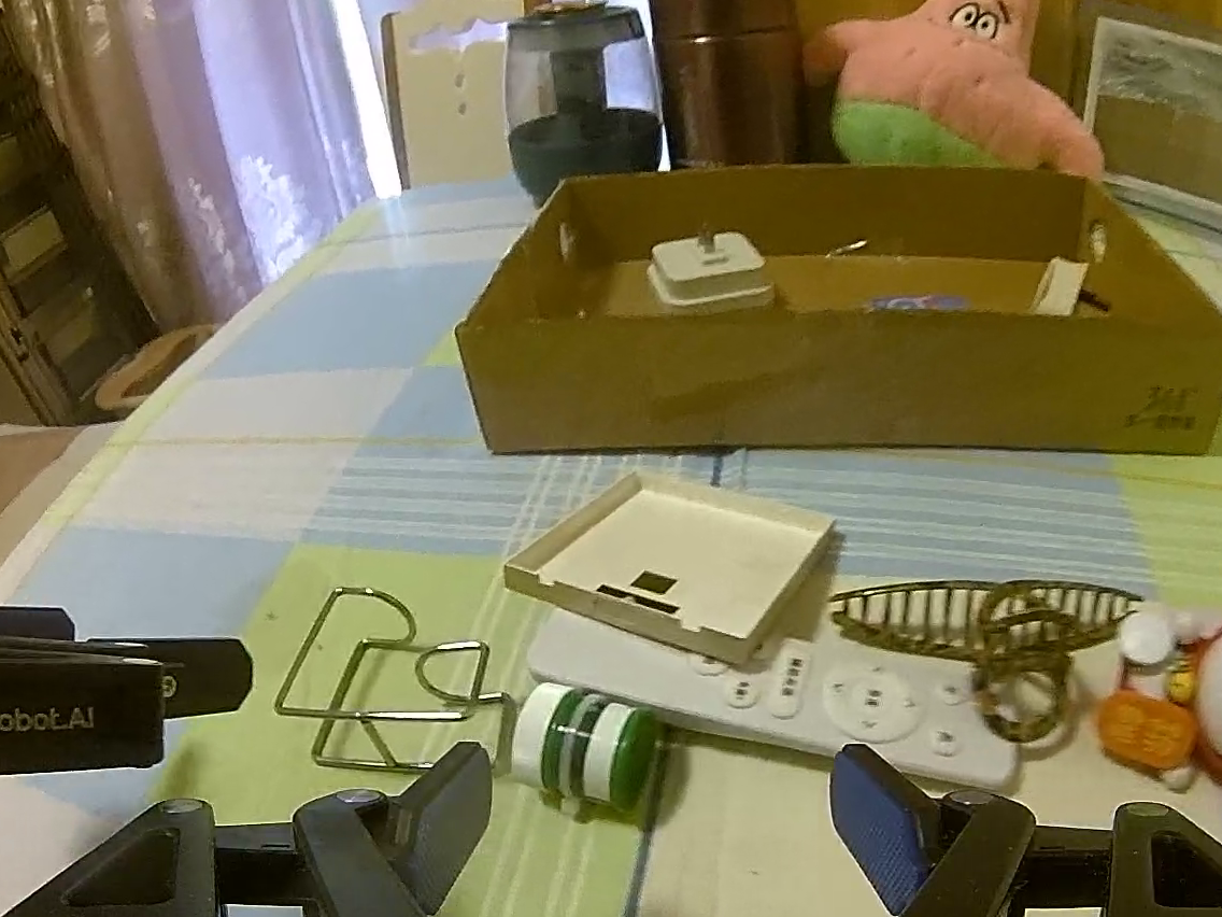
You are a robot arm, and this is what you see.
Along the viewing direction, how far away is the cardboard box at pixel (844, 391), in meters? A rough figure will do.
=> 0.31m
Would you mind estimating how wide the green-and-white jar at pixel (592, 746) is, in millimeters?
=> 40mm
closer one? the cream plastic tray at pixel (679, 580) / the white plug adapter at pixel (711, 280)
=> the cream plastic tray
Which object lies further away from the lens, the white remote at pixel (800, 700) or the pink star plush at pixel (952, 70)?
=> the pink star plush
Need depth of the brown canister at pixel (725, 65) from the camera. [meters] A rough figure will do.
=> 0.49m
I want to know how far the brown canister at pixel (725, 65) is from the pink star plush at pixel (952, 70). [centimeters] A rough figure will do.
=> 16cm
